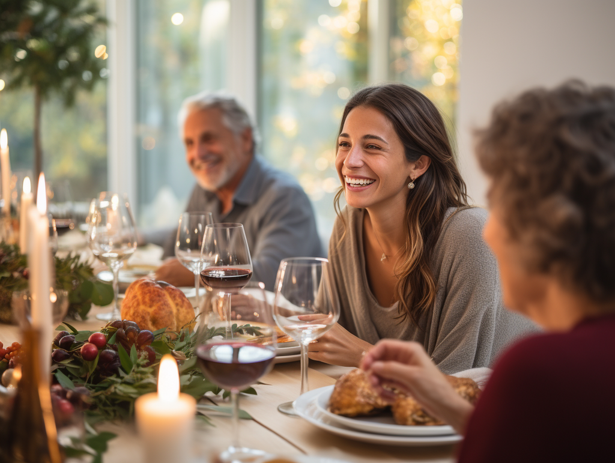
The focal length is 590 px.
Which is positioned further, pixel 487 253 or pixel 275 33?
pixel 275 33

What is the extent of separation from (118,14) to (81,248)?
3.36 m

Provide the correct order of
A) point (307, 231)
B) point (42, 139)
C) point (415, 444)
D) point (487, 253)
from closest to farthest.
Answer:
point (415, 444) → point (487, 253) → point (307, 231) → point (42, 139)

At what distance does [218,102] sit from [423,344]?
2087mm

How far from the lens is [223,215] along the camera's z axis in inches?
124

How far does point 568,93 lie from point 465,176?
2.28m

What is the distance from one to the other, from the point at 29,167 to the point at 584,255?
4.82 metres

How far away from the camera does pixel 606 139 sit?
2.02 feet

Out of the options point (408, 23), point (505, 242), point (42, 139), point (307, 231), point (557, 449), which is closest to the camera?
point (557, 449)

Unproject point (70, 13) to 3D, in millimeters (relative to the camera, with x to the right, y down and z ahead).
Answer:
(-1541, -1418, 3838)

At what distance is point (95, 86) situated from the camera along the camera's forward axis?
4.28m

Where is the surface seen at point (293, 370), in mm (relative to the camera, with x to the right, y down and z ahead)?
(-30, 298, 1269)

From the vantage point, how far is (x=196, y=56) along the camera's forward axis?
5.18 meters

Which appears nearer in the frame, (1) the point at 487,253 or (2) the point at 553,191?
(2) the point at 553,191

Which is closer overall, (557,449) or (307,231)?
(557,449)

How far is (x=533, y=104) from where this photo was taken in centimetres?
66

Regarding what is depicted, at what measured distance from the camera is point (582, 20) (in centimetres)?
234

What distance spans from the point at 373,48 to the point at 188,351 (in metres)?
3.27

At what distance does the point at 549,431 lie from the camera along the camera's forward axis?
0.58 meters

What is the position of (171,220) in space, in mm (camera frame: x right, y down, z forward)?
(-1230, -103, 5336)

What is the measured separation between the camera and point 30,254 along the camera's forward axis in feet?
2.28

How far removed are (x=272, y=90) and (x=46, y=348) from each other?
14.6ft

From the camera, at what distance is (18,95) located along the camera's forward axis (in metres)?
4.43
